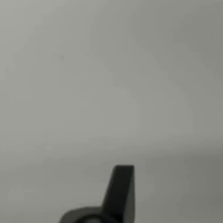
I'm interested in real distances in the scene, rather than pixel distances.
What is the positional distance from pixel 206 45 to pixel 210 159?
0.135 metres

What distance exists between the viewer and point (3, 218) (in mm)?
543

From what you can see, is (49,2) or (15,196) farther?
(15,196)

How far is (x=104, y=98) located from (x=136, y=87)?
0.038 metres

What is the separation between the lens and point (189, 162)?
50.8 centimetres

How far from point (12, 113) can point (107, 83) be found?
0.114m

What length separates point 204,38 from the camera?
0.471 m

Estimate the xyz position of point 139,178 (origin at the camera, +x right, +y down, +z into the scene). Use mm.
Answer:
(35, 82, 517)

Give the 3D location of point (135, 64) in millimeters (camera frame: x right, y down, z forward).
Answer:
(27, -52, 484)

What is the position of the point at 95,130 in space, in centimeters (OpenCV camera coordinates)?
(-1.8, 2.2, 50.6)

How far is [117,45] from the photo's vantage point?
0.480m

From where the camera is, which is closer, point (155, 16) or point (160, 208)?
point (155, 16)

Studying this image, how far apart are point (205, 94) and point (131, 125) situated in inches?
3.71

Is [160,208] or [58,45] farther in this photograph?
[160,208]

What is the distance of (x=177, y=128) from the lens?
0.498m

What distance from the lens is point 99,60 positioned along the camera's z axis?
48.5 centimetres

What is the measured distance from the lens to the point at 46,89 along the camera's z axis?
1.632ft

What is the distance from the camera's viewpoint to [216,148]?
501 millimetres

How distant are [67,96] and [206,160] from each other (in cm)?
18.0

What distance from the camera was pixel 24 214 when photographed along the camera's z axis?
54.0 cm

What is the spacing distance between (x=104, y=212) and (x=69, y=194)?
415mm
